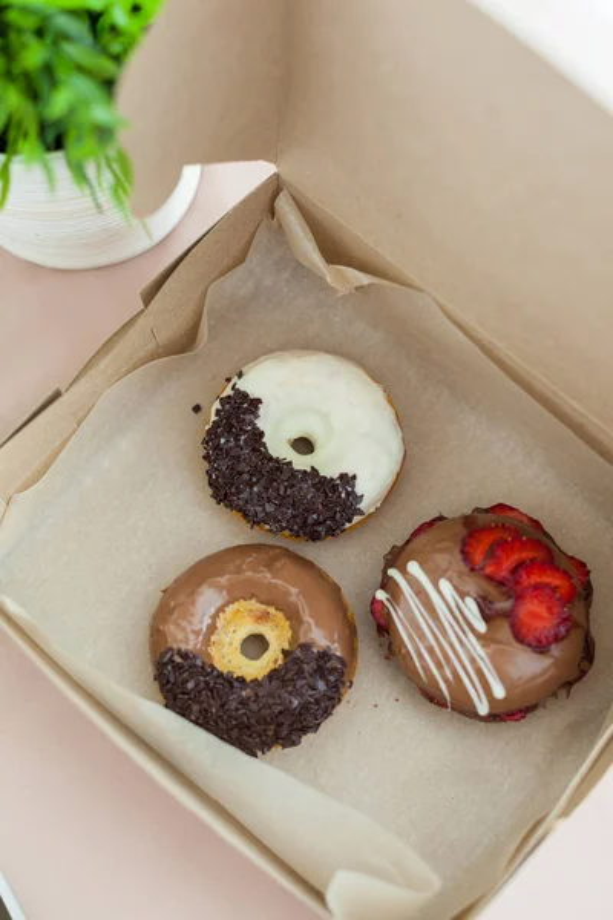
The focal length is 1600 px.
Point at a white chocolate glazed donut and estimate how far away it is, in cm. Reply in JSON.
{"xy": [314, 425], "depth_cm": 65.9}
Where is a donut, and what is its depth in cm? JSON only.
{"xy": [486, 612], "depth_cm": 60.7}
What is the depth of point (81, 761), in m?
0.633
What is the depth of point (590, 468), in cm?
64.7
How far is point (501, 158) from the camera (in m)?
0.551
